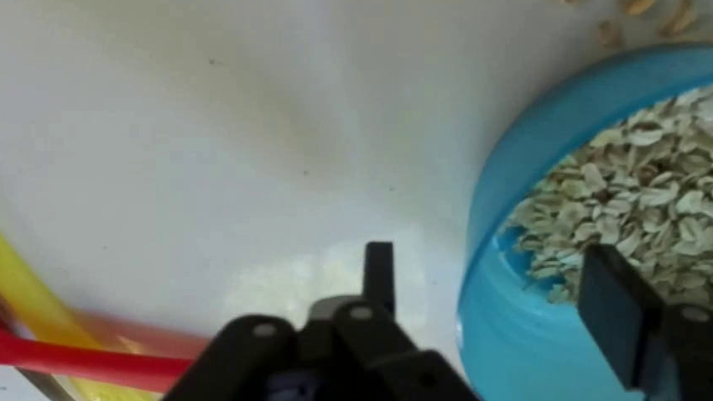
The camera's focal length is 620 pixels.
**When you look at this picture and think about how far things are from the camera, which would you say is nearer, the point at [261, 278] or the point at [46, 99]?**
The point at [46, 99]

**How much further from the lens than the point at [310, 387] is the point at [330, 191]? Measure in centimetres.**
6.6 cm

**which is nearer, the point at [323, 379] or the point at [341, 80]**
The point at [323, 379]

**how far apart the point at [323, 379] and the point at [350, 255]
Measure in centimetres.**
8.0 cm

